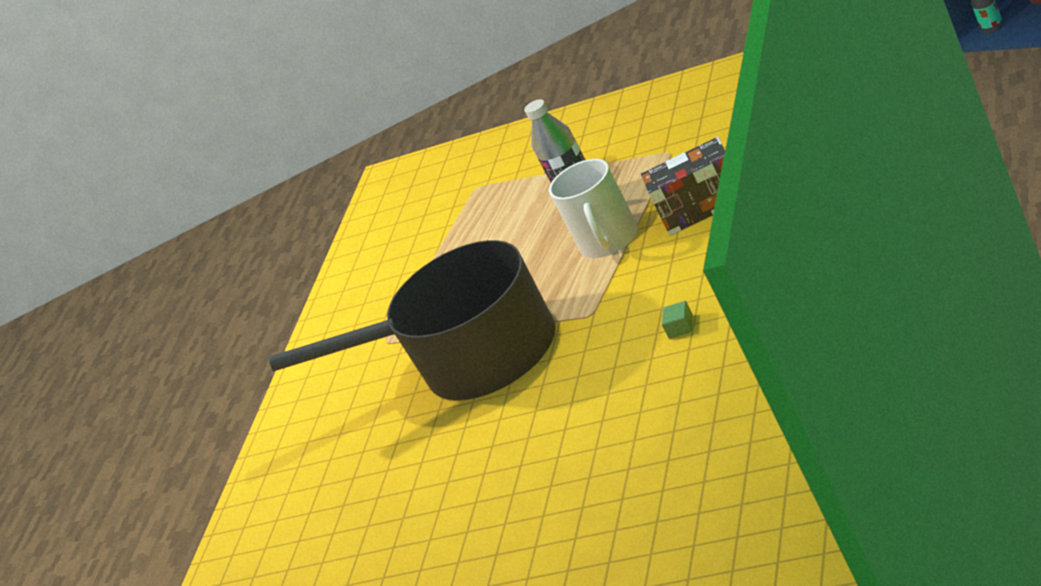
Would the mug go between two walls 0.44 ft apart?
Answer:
Yes.
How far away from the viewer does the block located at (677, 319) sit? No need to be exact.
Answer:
8 ft or so.
